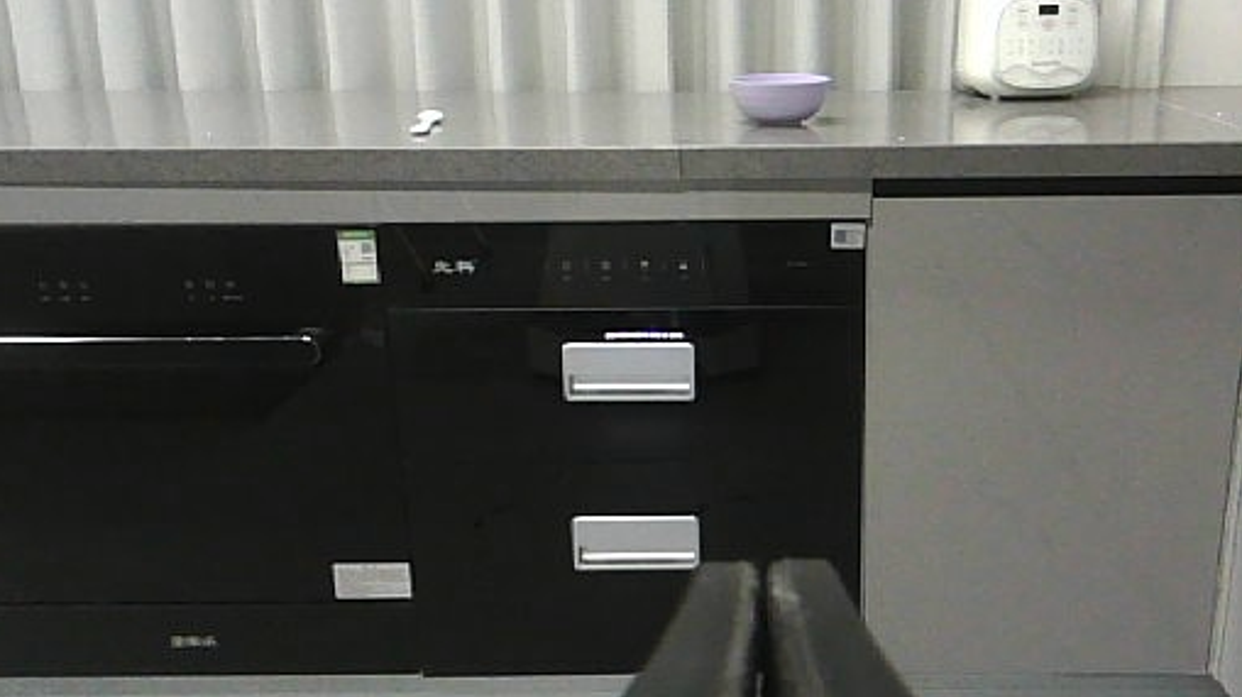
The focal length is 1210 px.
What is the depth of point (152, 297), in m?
1.46
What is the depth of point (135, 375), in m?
1.48
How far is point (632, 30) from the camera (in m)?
1.99
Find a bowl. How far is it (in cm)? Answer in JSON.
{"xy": [776, 99], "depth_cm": 151.9}
